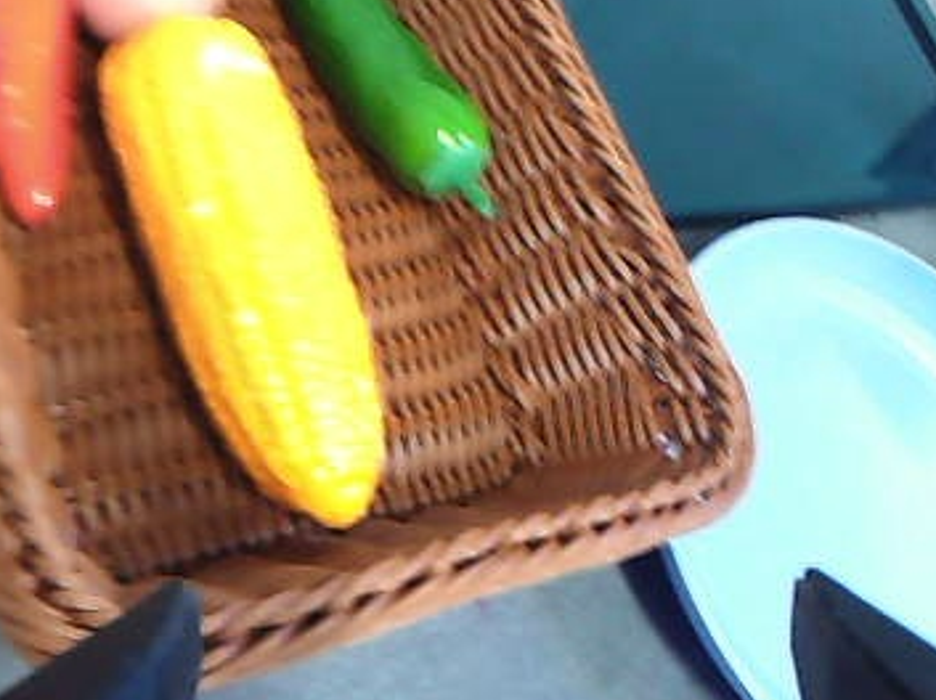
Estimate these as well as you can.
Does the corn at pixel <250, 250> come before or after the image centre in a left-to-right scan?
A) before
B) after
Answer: A) before
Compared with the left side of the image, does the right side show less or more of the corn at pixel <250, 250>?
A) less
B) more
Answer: A) less
